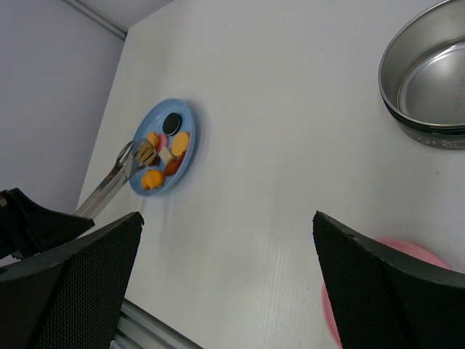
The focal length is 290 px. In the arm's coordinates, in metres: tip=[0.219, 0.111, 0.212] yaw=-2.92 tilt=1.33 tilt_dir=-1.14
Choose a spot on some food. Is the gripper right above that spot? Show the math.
Food: at (179, 142)
Where the gripper would land: (351, 252)
Gap right in the image ~ -0.269 m
Gap up in the image ~ 0.211 m
Image right, in the arm's axes = (cos(yaw), sin(yaw)) = (cos(-2.92), sin(-2.92)) = (-0.976, -0.220)
Image up, in the arm's axes = (-sin(yaw), cos(yaw)) = (0.220, -0.976)
Move = gap right * image right + gap up * image up = -0.269 * (-0.976, -0.220) + 0.211 * (0.220, -0.976) = (0.309, -0.147) m
Goal = tip + move = (0.219, 0.111) + (0.309, -0.147) = (0.528, -0.036) m
Length of the move = sqrt(0.309**2 + (-0.147)**2) = 0.342 m
Lined up (within 0.02 m)? 0.342 >= 0.02, so no
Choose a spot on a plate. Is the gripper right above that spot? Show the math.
Plate: at (185, 117)
Where the gripper would land: (351, 252)
Gap right in the image ~ -0.265 m
Gap up in the image ~ 0.267 m
Image right, in the arm's axes = (cos(yaw), sin(yaw)) = (cos(-2.92), sin(-2.92)) = (-0.976, -0.220)
Image up, in the arm's axes = (-sin(yaw), cos(yaw)) = (0.220, -0.976)
Move = gap right * image right + gap up * image up = -0.265 * (-0.976, -0.220) + 0.267 * (0.220, -0.976) = (0.317, -0.202) m
Goal = tip + move = (0.219, 0.111) + (0.317, -0.202) = (0.536, -0.091) m
Length of the move = sqrt(0.317**2 + (-0.202)**2) = 0.376 m
Lined up (within 0.02 m)? 0.376 >= 0.02, so no
